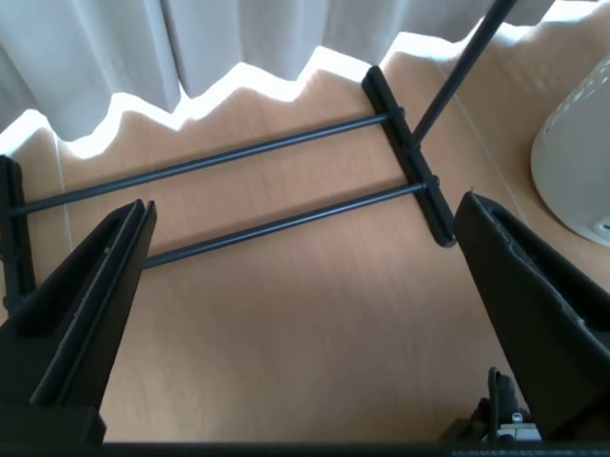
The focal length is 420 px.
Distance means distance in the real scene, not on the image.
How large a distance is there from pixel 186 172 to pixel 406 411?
57.5 cm

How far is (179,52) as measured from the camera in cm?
68.7

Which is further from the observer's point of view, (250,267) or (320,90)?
(320,90)

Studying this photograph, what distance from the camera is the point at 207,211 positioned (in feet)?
2.531

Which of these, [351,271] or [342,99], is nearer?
[351,271]

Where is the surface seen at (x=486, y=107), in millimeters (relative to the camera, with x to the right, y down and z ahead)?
(394, -266, 938)

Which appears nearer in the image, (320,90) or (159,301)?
(159,301)

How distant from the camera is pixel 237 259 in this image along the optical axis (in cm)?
74.3

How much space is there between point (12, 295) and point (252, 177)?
0.464 metres

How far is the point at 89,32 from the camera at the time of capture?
633 mm

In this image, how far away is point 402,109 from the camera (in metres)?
0.866

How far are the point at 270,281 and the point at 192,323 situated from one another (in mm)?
151

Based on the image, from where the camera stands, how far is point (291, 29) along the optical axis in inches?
29.43

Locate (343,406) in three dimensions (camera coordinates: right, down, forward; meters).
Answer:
(0.061, 0.286, 0.670)

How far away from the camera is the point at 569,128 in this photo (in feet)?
2.439

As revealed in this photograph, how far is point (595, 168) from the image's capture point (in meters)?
0.702

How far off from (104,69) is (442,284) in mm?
712

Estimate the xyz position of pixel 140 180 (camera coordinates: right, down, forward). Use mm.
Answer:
(-311, -90, 764)

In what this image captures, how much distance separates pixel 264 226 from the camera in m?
0.761

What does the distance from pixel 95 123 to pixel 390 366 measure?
69.7cm

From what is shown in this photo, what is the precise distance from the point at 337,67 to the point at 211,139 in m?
0.327
